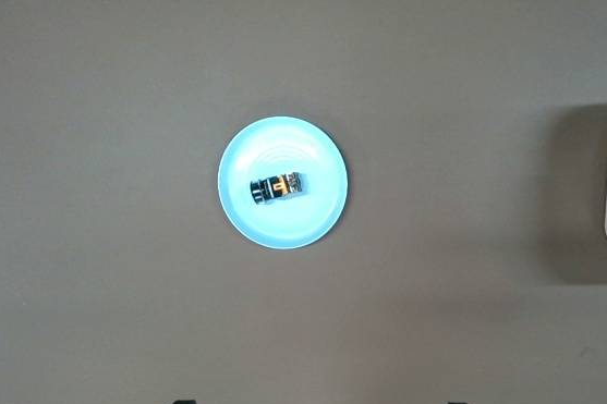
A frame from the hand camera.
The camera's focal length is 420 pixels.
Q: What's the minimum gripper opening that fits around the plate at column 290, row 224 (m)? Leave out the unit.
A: 0.186
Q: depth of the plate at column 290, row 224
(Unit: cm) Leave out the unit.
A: 62.2
